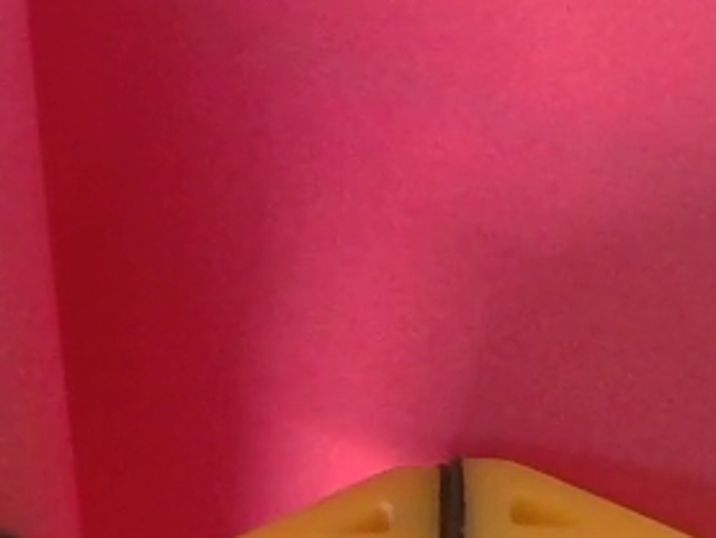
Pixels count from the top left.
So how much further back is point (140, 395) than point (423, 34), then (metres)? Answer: ~0.021 m.
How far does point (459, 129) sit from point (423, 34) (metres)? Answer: ~0.010 m.
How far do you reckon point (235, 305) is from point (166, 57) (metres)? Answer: ~0.027 m.
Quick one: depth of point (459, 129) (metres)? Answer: ~0.095 m.
